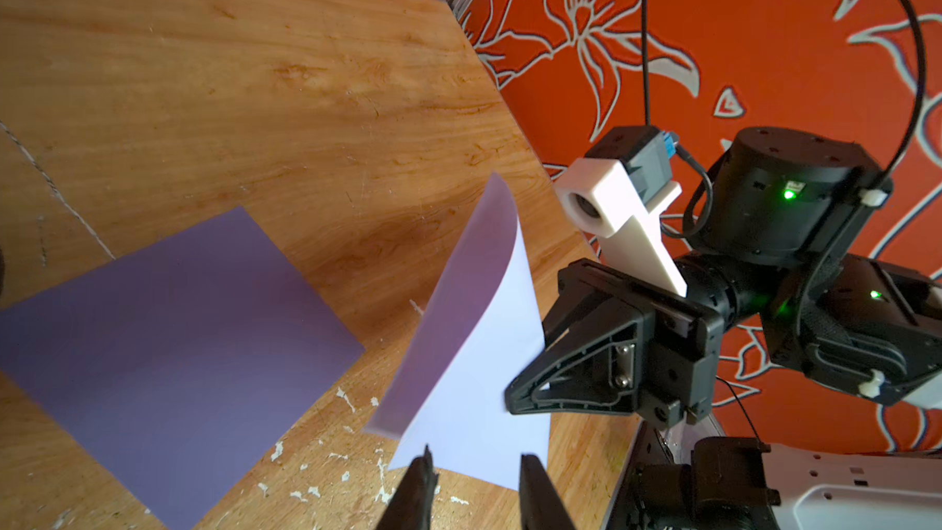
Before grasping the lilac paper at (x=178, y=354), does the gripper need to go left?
yep

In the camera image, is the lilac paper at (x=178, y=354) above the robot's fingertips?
yep

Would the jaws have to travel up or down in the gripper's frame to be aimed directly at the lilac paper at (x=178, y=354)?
down

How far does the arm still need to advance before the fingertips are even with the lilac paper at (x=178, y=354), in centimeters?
11.2 cm

